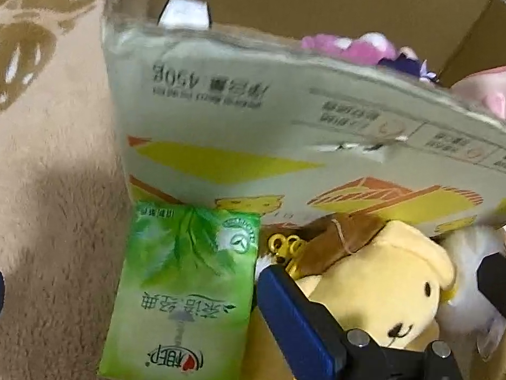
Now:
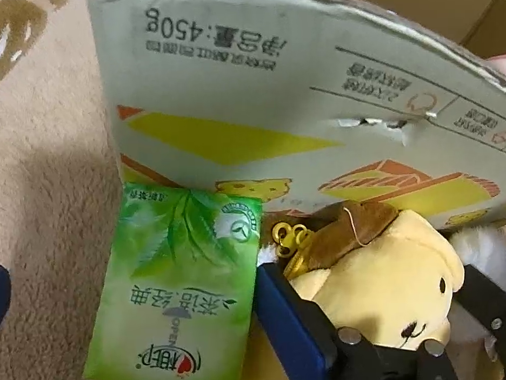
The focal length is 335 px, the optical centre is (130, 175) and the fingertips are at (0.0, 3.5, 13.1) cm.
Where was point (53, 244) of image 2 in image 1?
[67, 256]
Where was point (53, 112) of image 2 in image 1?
[65, 133]
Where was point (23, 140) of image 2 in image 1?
[37, 160]
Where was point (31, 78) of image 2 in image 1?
[43, 100]
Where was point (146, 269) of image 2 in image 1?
[154, 279]
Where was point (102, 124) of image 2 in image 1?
[111, 145]
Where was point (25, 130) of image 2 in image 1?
[39, 151]
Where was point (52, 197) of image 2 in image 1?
[66, 213]
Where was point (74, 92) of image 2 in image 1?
[84, 115]
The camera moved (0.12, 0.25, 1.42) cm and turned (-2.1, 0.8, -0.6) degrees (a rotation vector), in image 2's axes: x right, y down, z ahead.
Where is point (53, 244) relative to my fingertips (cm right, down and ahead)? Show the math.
Match in image 1: (67, 256)
Lens distortion: small
Corrected for the turn = (67, 256) rotated by (2.1, -0.8, 0.6) degrees = (62, 243)
Disparity in x = 62 − 53 = 9 px, too small to triangulate
Estimated depth ≈ 14.3 cm
Right of the camera = (x − centre x) × depth ÷ focal length = (53 − 130) × 14.3 ÷ 335 = -3.3 cm
Down from the camera = (y − centre y) × depth ÷ focal length = (244 − 175) × 14.3 ÷ 335 = 2.9 cm
Offset = (right, down, depth) − fingertips = (-3.3, 2.9, 14.3) − (0.0, 3.5, 13.1) = (-3.3, -0.6, 1.2) cm
Between the fingers? maybe
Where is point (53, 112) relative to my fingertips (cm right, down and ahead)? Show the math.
Match in image 1: (65, 133)
Lens distortion: small
Corrected for the turn = (65, 133) rotated by (2.1, -0.8, 0.6) degrees = (60, 120)
Disparity in y = 120 − 112 = 8 px, too small to triangulate
Estimated depth ≈ 17.3 cm
Right of the camera ≈ -4.1 cm
Down from the camera ≈ -3.4 cm
Offset = (right, down, depth) − fingertips = (-4.1, -3.4, 17.3) − (0.0, 3.5, 13.1) = (-4.1, -6.9, 4.2) cm
Between the fingers? no
